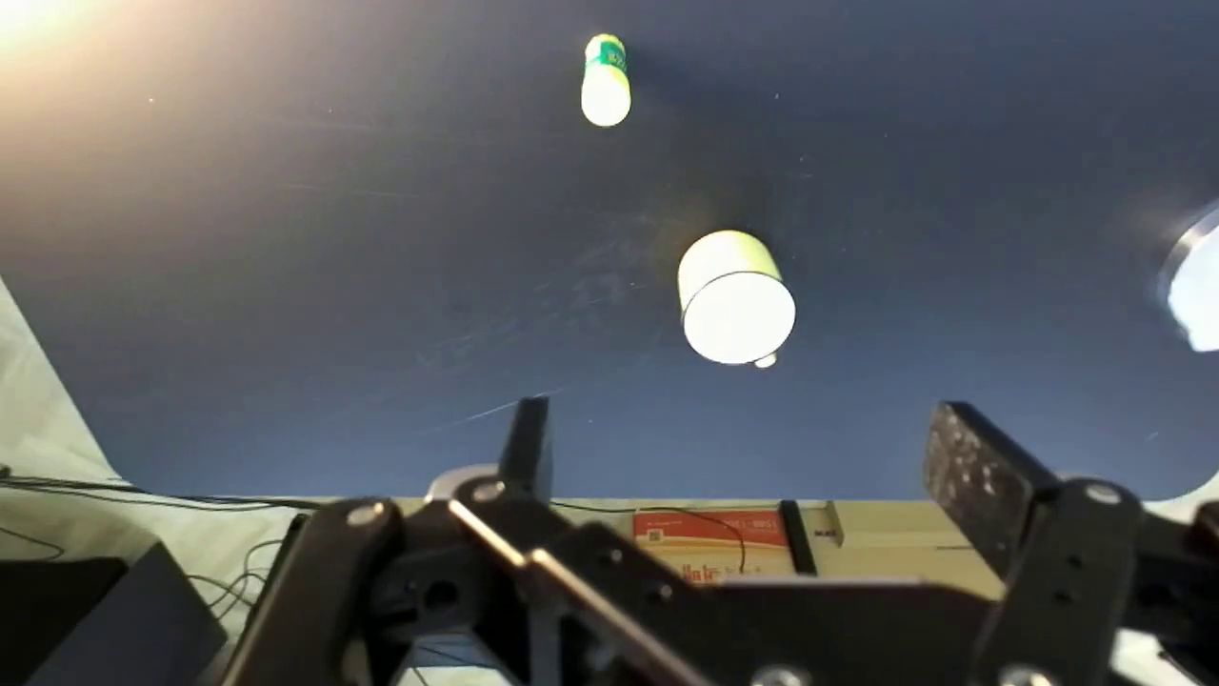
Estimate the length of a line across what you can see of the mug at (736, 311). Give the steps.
Real size ~ 12.1 cm
Endpoints: (736, 231), (736, 364)
Size in the image = 364 - 231 = 133 px
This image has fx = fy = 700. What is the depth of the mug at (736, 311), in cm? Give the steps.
Distance = focal length * real size / size in the image = 700 * 12.1 / 133 = 63.7 cm
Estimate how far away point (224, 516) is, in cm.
186.5
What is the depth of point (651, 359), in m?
0.73
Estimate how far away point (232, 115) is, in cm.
56.8
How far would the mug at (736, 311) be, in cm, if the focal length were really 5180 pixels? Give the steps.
Distance = focal length * real size / size in the image = 5180 * 12.1 / 133 = 471.3 cm
